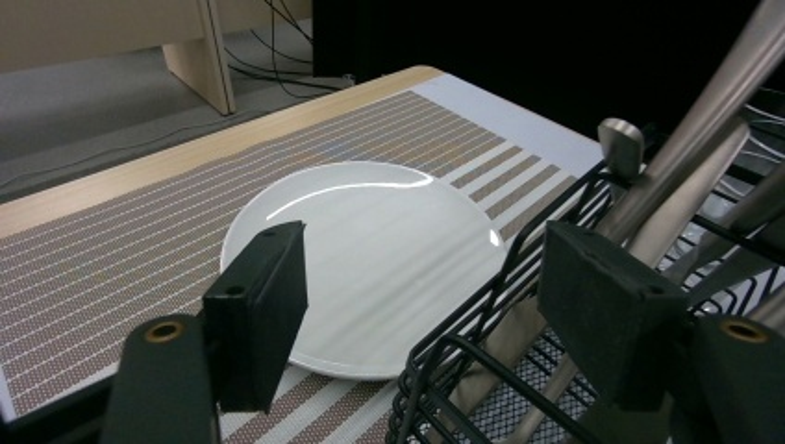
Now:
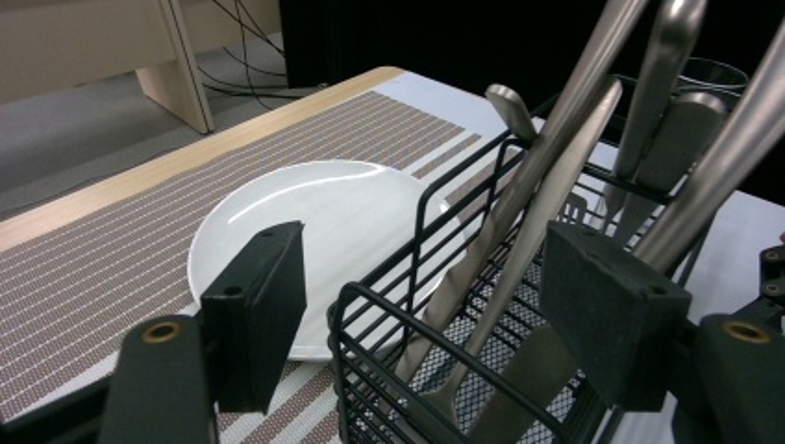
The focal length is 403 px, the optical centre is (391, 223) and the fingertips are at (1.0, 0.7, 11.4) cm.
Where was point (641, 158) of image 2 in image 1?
[774, 215]
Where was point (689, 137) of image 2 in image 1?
out of view
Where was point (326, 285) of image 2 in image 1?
[364, 294]
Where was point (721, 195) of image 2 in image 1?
out of view
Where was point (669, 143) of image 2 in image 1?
out of view
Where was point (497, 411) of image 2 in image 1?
out of view
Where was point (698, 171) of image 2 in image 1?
out of view
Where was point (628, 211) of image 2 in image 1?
[727, 265]
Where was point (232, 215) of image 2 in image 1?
[271, 211]
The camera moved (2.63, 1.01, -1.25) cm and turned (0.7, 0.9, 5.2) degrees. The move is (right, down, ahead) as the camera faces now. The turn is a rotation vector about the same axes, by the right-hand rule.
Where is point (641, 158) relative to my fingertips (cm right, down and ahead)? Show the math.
Same point in image 1: (774, 215)
Lens distortion: small
With the camera's turn undone = (774, 215) rotated by (-0.7, -0.9, -5.2) degrees = (760, 186)
Disparity in x = 760 - 641 = 119 px
Pixels from centre = 760 - 391 = 369 px
Depth = (focal length * move right - pixels from centre * move ahead) / disparity = (403 * 2.63 - 369 * (-1.25)) / 119 = (1059.89 - (-461.25)) / 119 = 1521.14 / 119 = 12.8 cm
Right of the camera = (x - centre x) * depth / focal length = (641 - 391) * 12.8 / 403 = 7.9 cm
Down from the camera = (y - centre y) * depth / focal length = (158 - 223) * 12.8 / 403 = -2.1 cm
From the fingertips = (right, down, depth) - fingertips = (7.9, -2.1, 12.8) - (1.0, 0.7, 11.4) = (6.9, -2.8, 1.4) cm
Would the fingertips close on that exact spot? no
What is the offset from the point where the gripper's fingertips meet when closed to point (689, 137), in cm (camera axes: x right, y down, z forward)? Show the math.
Same point in image 1: out of view, so can't triangulate
Depth by eye ≈ 10.9 cm
Right of the camera = (x - centre x) * depth / focal length = (689 - 391) * 10.9 / 403 = 8.1 cm
Down from the camera = (y - centre y) * depth / focal length = (137 - 223) * 10.9 / 403 = -2.3 cm
From the fingertips = (right, down, depth) - fingertips = (8.1, -2.3, 10.9) - (1.0, 0.7, 11.4) = (7.1, -3.0, -0.5) cm
Would the fingertips close on that exact spot? no
